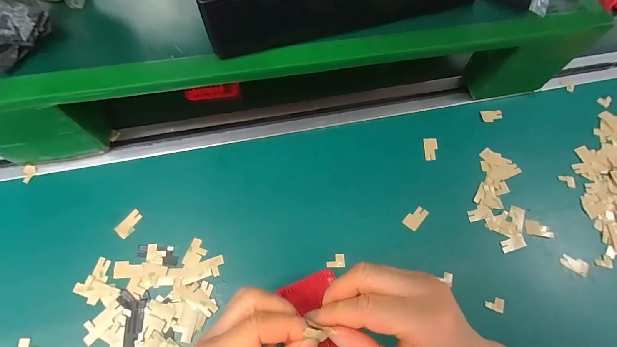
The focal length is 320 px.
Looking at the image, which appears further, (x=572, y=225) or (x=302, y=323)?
(x=572, y=225)

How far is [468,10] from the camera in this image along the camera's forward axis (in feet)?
0.995

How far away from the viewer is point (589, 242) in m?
0.333

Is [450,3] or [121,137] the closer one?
[450,3]

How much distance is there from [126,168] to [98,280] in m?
0.236

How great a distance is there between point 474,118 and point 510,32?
11.0 cm

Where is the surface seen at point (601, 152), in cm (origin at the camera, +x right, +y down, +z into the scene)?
(34.7, -2.5, 37.5)

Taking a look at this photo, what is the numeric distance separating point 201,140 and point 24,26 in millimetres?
169

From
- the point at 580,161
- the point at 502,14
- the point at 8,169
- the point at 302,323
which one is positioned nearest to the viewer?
the point at 302,323

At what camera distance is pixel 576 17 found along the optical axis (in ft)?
1.004

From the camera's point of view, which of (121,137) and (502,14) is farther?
(121,137)

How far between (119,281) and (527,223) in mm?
417

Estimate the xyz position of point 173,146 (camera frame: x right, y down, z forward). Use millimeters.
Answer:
(-149, -30, 350)

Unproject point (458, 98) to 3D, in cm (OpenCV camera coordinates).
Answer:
(18.6, -9.3, 39.3)

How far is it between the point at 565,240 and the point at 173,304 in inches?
15.70

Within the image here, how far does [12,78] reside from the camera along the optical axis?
0.804ft

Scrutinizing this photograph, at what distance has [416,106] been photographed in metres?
0.383

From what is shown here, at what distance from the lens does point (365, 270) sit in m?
0.196

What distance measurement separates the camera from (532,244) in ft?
1.083

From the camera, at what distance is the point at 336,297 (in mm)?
200

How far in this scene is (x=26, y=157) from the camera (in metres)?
0.323

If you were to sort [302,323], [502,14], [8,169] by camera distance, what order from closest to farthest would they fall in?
[302,323]
[502,14]
[8,169]

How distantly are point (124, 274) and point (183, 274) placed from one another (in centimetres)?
5.5
